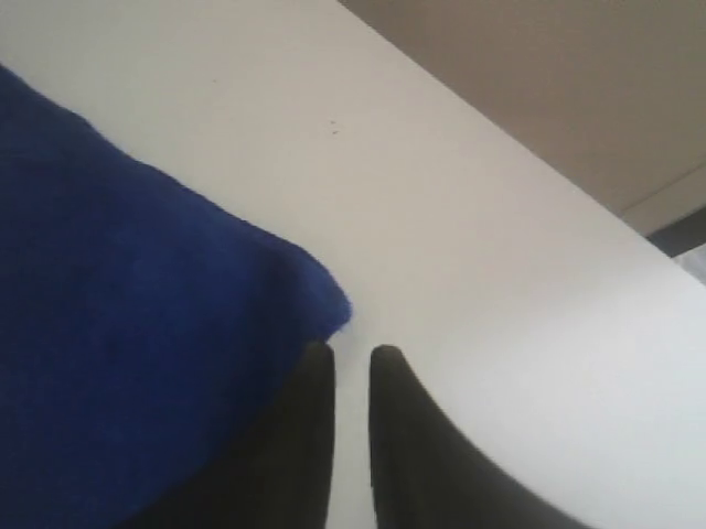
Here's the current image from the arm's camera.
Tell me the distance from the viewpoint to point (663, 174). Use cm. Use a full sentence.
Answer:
Measured from the camera, point (663, 174) is 75.3 cm away.
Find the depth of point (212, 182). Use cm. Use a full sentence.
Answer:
From where the picture was taken, point (212, 182) is about 23.8 cm away.
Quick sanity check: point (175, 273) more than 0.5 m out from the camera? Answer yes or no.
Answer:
No.
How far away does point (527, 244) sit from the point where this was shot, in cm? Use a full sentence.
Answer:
The camera is separated from point (527, 244) by 31.7 cm.
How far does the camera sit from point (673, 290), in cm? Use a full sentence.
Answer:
From the viewpoint of this photo, point (673, 290) is 36.2 cm away.
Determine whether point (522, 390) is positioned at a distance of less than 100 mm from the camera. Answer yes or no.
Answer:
No.
